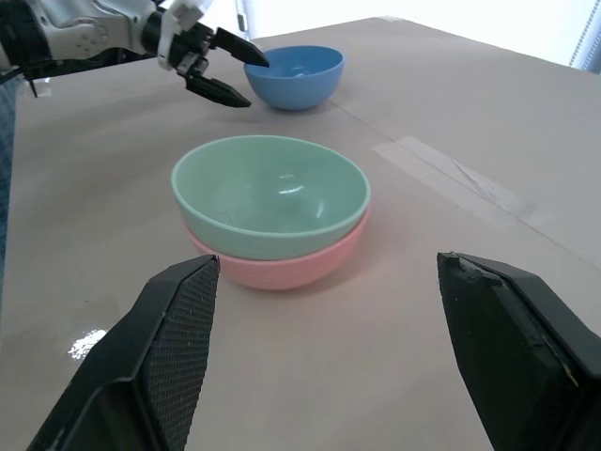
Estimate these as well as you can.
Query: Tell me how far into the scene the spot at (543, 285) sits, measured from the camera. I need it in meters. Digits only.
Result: 0.072
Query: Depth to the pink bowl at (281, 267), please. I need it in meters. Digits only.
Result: 0.227
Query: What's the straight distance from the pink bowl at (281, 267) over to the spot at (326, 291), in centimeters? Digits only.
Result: 5.7
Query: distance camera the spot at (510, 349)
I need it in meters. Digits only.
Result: 0.067
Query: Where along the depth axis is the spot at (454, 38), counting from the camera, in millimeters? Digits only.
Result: 778
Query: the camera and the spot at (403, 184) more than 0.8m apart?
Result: no
